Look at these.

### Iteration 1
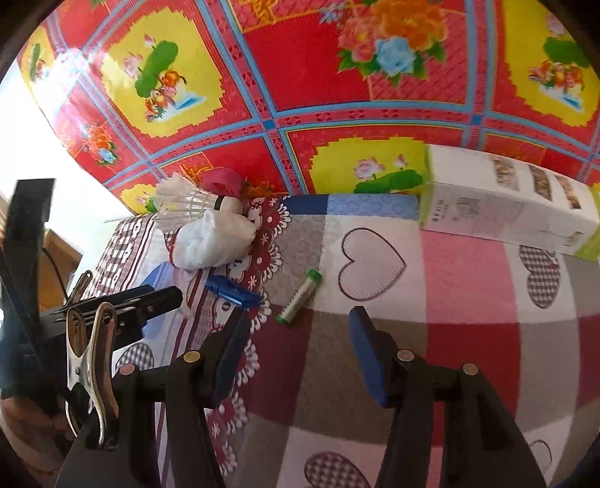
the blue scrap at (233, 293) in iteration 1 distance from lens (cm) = 16.5

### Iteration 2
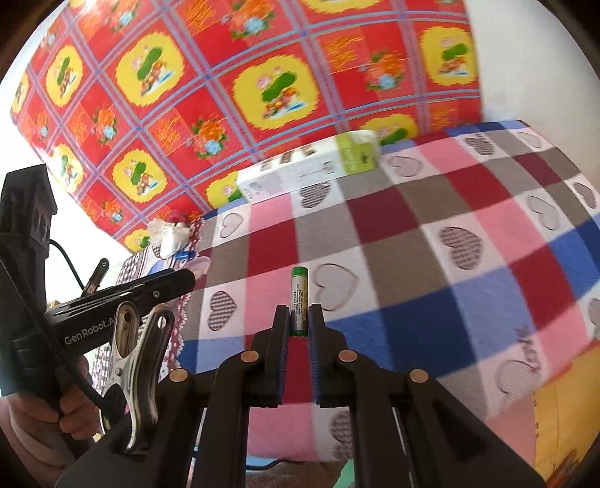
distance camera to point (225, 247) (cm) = 34.7
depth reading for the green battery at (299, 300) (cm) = 12.7
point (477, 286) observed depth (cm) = 16.9

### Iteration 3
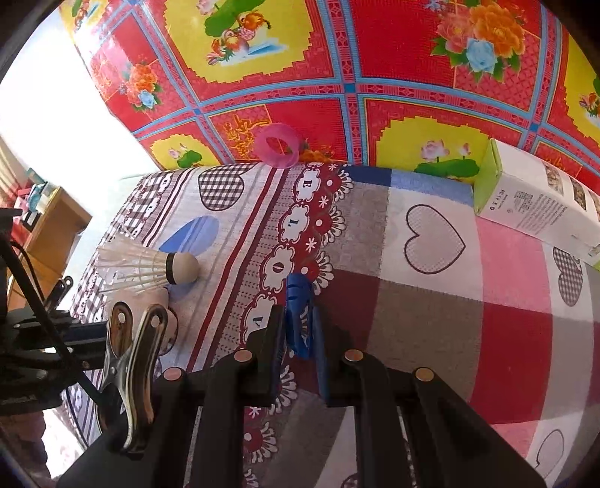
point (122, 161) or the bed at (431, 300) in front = bed at (431, 300)
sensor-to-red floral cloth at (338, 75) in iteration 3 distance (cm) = 12.5
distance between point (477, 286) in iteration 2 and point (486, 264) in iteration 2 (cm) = 2.8
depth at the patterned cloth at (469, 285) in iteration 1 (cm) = 12.3
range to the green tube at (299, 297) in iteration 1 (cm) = 15.2
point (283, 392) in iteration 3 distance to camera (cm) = 12.0
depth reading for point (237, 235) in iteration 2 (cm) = 35.1
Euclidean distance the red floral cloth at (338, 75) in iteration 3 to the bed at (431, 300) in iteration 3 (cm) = 16.3
